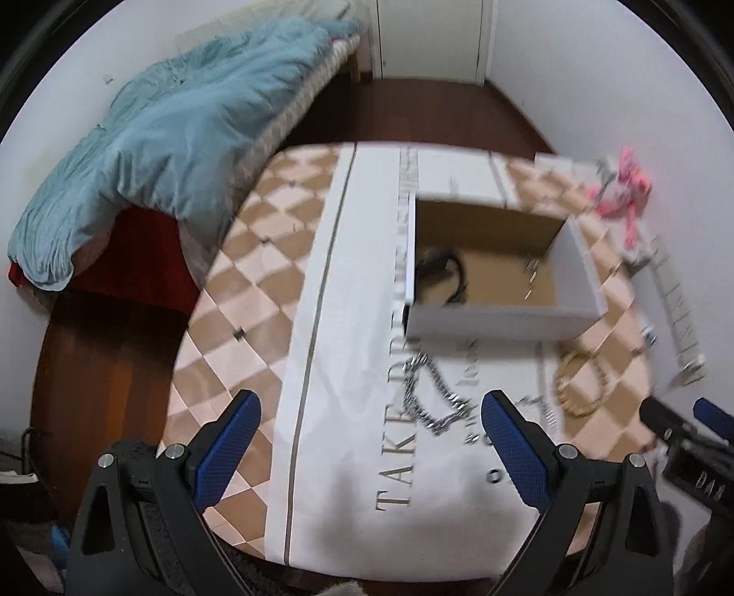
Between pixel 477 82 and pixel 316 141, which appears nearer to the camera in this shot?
pixel 316 141

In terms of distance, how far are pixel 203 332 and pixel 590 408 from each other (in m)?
0.424

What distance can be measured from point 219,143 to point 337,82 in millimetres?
2098

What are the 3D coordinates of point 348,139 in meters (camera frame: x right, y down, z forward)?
(-0.104, -0.858, 1.212)

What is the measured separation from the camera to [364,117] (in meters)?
1.328

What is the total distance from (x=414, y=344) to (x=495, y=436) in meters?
0.164

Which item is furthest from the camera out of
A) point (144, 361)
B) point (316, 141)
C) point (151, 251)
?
point (316, 141)

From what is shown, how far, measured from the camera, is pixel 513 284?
0.279 m

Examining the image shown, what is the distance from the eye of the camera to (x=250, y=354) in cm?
26.2

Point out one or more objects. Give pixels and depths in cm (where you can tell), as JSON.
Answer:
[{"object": "open cardboard box", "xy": [500, 316], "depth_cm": 20.2}, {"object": "black band", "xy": [442, 275]}, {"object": "table", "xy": [256, 275], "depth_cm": 30.5}, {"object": "blue duvet", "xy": [175, 138], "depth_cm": 28.8}, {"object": "thick silver chain", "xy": [429, 399]}, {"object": "wooden bead bracelet", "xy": [580, 383]}]

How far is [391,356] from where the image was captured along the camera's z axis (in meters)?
0.254

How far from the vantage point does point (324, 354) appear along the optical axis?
10.18 inches

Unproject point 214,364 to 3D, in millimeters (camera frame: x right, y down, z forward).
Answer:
(-160, 55, 258)

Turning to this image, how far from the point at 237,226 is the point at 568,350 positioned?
0.436m

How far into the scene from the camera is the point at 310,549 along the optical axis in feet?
0.577

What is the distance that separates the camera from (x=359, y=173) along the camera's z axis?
0.379m

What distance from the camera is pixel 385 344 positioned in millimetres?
260

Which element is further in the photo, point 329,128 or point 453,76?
point 453,76
